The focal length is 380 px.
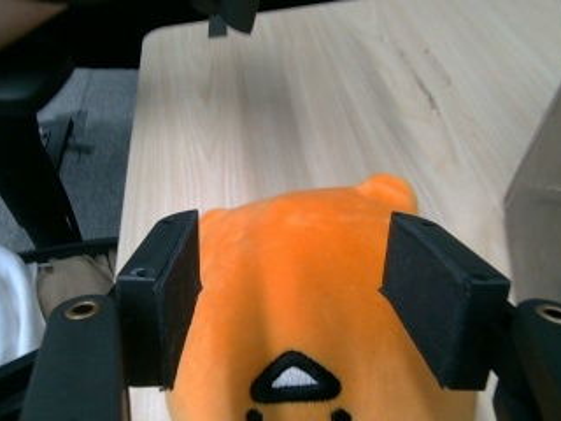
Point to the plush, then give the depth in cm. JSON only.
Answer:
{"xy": [305, 307], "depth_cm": 12.7}

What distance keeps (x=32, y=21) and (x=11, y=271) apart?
209 millimetres

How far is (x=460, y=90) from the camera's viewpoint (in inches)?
13.59

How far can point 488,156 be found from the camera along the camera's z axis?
11.76 inches

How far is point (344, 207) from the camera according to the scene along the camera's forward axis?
0.538 ft

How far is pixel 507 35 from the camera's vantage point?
0.39m

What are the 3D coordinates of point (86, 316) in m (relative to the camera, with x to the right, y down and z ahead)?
(-0.033, 0.018, 0.063)

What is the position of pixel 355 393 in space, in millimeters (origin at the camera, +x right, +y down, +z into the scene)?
(22, 55, 116)

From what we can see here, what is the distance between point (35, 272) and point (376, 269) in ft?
1.08

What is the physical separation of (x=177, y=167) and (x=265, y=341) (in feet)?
0.70

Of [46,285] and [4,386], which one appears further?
[46,285]

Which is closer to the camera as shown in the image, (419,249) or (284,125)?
(419,249)

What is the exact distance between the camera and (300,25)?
1.385ft

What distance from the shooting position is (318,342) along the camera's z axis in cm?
12.1

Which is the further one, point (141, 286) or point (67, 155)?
point (67, 155)

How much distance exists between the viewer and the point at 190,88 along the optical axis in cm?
36.6

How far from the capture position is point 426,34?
40.0cm

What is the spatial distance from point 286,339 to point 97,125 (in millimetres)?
1462
